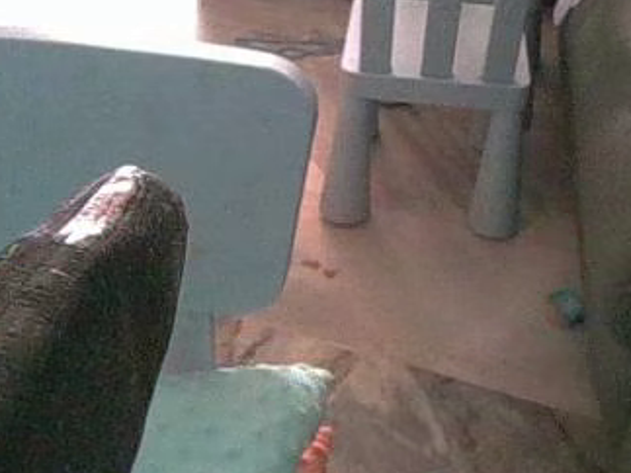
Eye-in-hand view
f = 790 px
- How far away does the point at [409, 442] sit from the point where this was shot?
[a] 105 centimetres
[b] 214 centimetres
- a
- What depth does the camera see the point at [630, 335] at?
[a] 82 centimetres
[b] 55 centimetres
- a
- What is the distance between the point at [630, 335] and the point at [221, 393], measured point to point?
[a] 109 centimetres
[b] 73 centimetres
[c] 165 centimetres
[d] 48 centimetres
- d
- Please tell me the depth of the point at [86, 386] as seen from the camera.
[a] 8 centimetres
[b] 13 centimetres
- a
- From this vantage point, how far off is the point at [483, 36]?
[a] 119 centimetres
[b] 35 centimetres
[c] 219 centimetres
[d] 65 centimetres
- a
- Distance between the point at [483, 36] and the point at [620, 77] please
[a] 18 centimetres
[b] 50 centimetres
[c] 83 centimetres
[d] 30 centimetres
- d
- Please report the distance between the lens and the point at [620, 77].
[a] 54 centimetres
[b] 94 centimetres
- b
